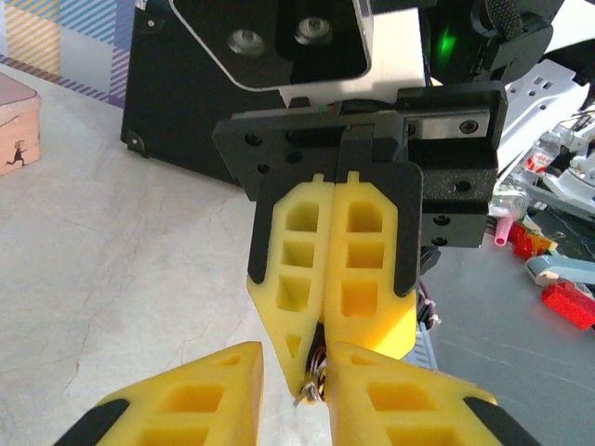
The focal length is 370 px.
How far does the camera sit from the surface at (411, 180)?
10.5 centimetres.
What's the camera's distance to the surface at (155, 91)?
46.7 centimetres.
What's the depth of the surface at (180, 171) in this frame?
54.9 centimetres.
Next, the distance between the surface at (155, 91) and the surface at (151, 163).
11.3 centimetres.
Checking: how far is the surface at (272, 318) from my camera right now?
10.7 centimetres.
